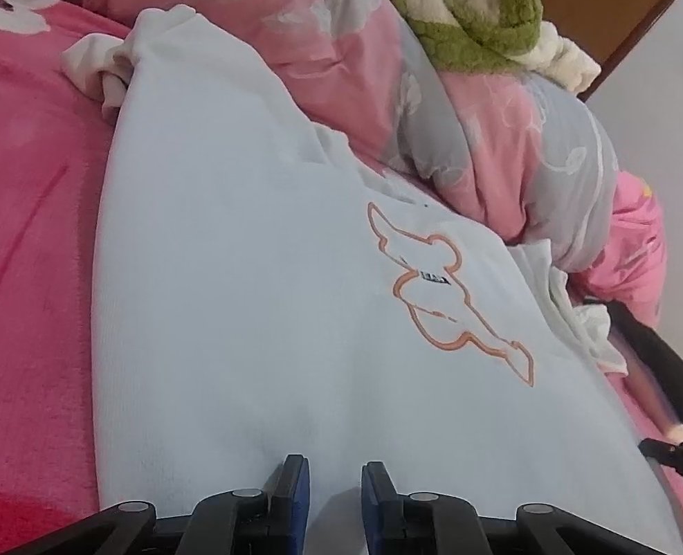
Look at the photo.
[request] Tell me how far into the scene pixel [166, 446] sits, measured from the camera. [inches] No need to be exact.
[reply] Maybe 5 inches.
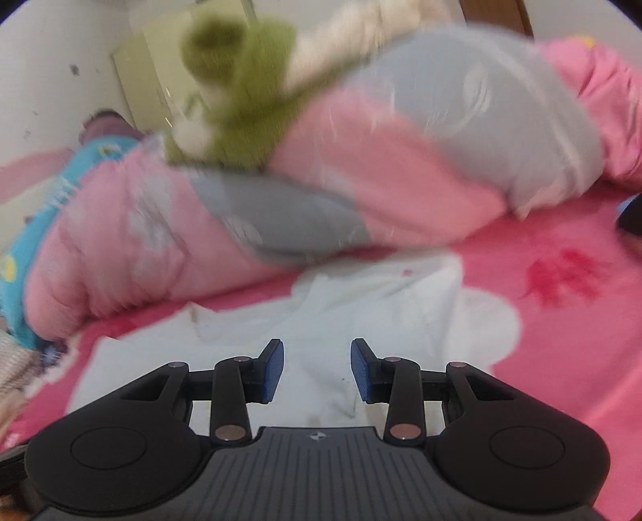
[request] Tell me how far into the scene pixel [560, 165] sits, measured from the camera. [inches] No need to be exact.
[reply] Maybe 10 inches.
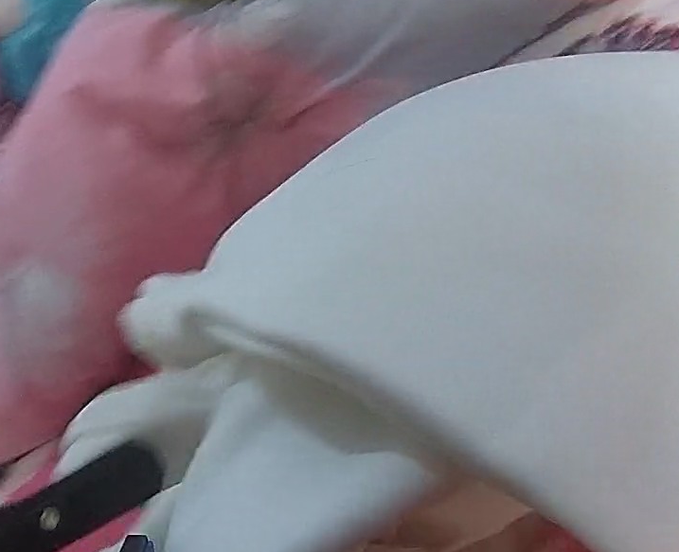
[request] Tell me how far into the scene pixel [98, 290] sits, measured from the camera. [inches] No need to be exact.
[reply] Maybe 20 inches.
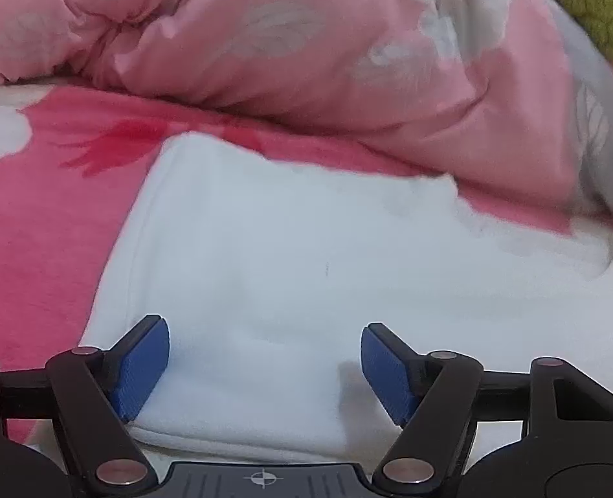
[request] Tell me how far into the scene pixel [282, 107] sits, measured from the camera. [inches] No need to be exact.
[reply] Maybe 13 inches.
